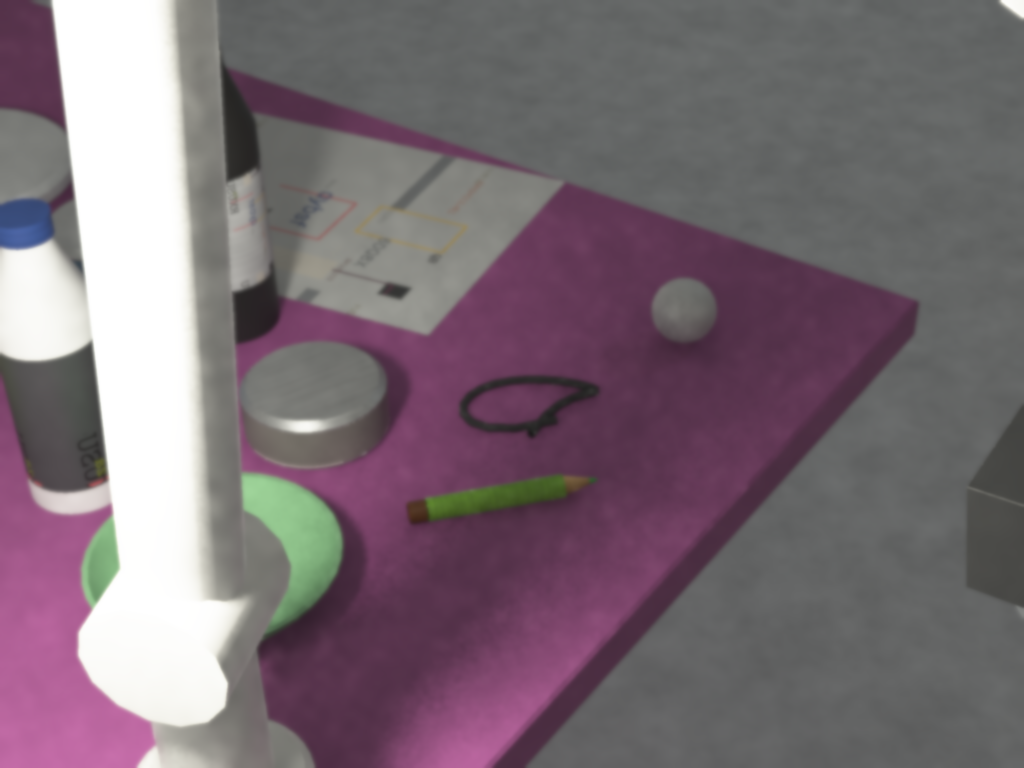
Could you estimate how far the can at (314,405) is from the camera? Looks like 0.936 metres.
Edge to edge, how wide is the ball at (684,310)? About 0.038 metres across.
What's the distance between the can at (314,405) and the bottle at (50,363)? 0.151 metres
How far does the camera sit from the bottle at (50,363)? Roughly 0.859 metres from the viewpoint.
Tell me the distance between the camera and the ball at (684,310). 1.010 metres.
